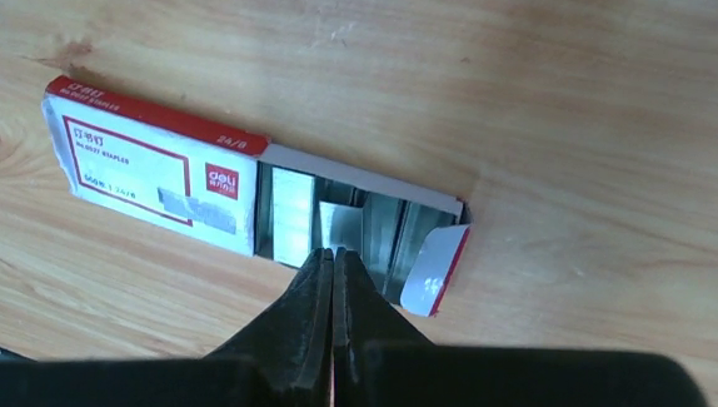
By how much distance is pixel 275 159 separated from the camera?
5.56 inches

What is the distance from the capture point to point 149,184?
6.18 inches

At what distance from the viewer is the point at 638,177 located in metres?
0.123

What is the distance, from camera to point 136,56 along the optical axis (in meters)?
0.144

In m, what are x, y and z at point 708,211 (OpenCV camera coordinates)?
(0.078, 0.002, 0.123)

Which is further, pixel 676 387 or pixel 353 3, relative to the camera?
pixel 353 3

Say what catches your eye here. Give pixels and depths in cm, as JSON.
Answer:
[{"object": "red-and-white box", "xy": [151, 164], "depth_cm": 15.1}]

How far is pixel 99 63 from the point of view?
0.150m

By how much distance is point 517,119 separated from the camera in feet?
0.405

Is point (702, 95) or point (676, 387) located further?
point (702, 95)

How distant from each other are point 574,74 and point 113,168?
0.419 feet

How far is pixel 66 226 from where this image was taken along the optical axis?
8.08 inches

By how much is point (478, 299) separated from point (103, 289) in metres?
0.159

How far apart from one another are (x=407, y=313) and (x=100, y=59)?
120 millimetres

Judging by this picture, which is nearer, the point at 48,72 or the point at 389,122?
the point at 389,122

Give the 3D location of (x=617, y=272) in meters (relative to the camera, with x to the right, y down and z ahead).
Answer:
(0.066, 0.018, 0.141)

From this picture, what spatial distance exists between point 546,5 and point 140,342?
0.220 m

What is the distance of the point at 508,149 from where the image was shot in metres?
0.128
